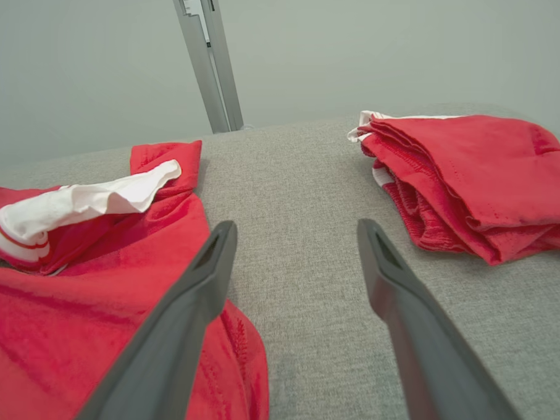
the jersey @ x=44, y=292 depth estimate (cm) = 17.6
